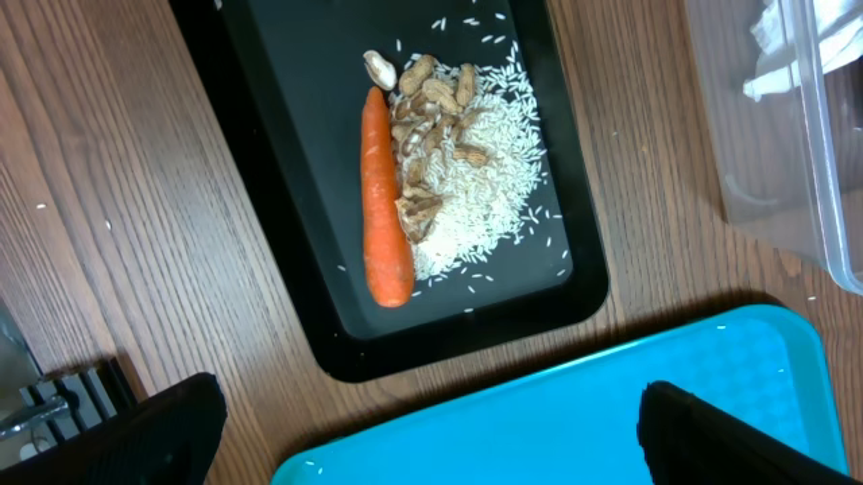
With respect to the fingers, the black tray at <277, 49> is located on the left.
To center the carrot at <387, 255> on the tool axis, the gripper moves 3 cm left and 5 cm down.
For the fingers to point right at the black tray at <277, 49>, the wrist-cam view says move up.
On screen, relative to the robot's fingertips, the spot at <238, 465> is lower.
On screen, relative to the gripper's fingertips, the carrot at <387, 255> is higher.
